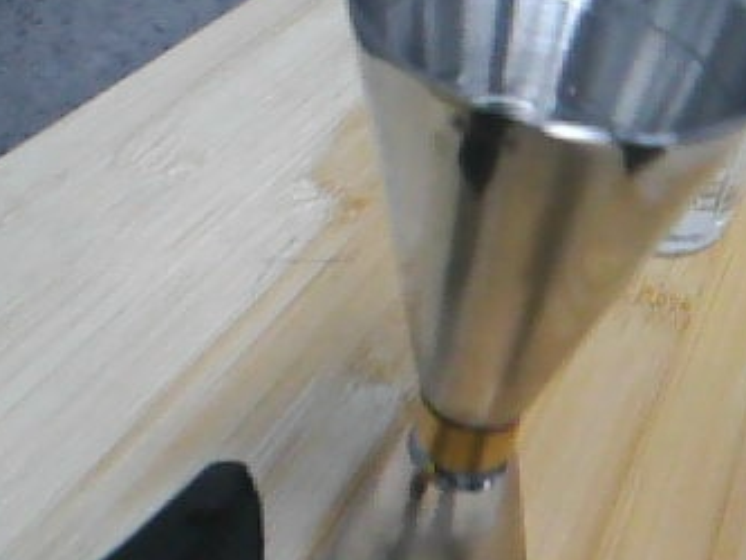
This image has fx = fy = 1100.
Estimate the sideways and vertical offset of the jigger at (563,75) from the gripper's line of sight. Answer in a sentence.
Pointing the fingers straight at the jigger calls for a shift of 0.006m to the right and 0.041m up.
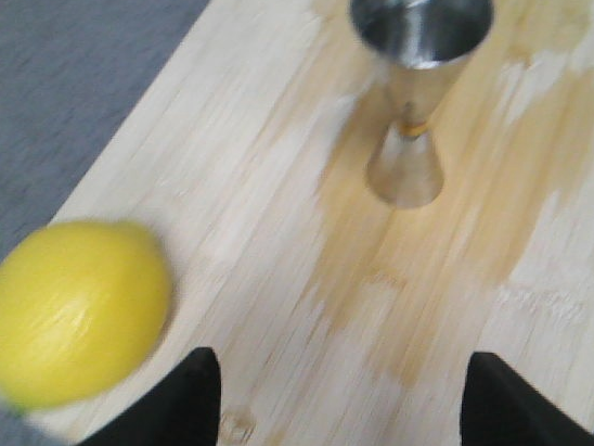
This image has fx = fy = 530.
Estimate the sideways and vertical offset of the jigger from the gripper's line of sight. Answer in a sentence.
Pointing the fingers straight at the jigger calls for a shift of 0.029m to the right and 0.070m up.
